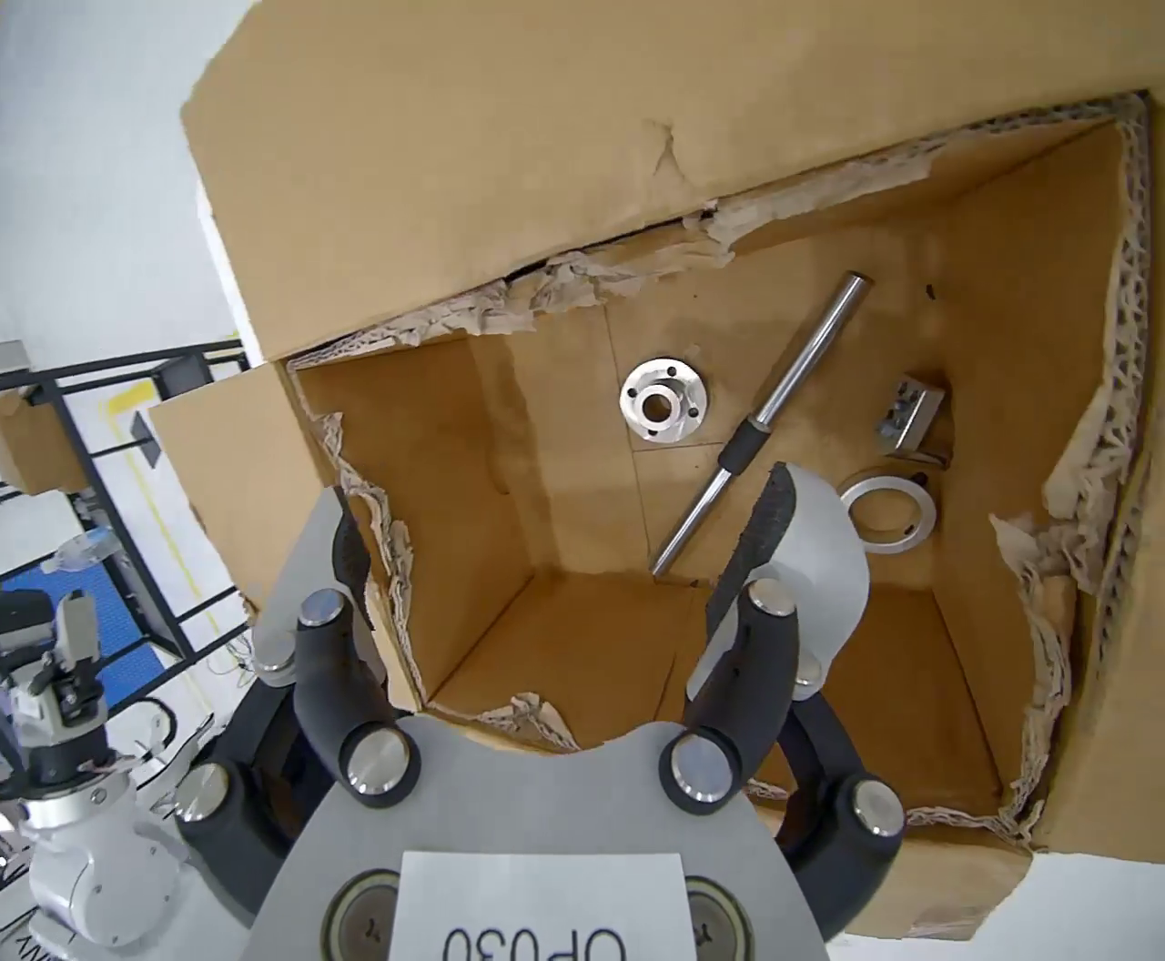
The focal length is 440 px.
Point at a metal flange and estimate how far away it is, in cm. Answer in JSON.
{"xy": [663, 399], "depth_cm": 28.5}
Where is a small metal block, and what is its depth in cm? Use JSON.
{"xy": [912, 411], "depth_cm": 20.9}
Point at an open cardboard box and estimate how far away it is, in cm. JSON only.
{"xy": [438, 163], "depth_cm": 13.7}
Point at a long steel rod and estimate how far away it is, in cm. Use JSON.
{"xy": [773, 411], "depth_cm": 25.0}
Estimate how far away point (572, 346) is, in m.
0.310
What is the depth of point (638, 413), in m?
0.289
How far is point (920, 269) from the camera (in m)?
0.200
